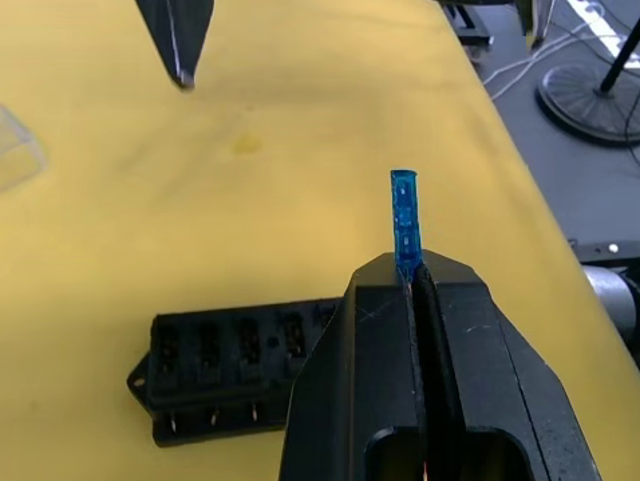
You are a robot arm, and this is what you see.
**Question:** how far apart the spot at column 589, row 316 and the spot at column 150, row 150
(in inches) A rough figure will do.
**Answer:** Just about 10 in.

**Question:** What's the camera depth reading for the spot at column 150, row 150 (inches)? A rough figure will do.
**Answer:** Close to 11 in.

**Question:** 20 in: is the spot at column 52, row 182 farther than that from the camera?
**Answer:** no

